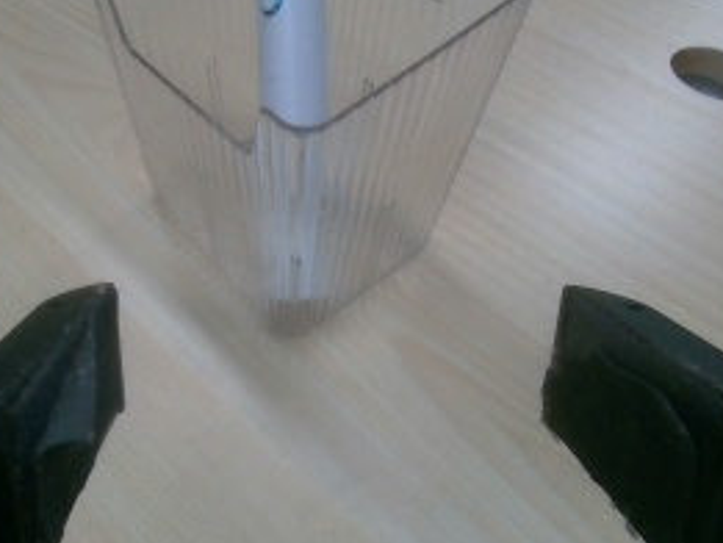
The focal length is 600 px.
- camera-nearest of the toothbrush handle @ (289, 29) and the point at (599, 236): the toothbrush handle @ (289, 29)
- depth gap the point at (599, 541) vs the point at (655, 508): 12.2 centimeters
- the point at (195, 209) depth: 22.3 centimeters
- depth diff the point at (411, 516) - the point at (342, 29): -3.7 centimeters
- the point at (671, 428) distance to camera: 7.8 centimeters
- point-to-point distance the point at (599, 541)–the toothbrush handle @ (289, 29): 19.4 centimeters
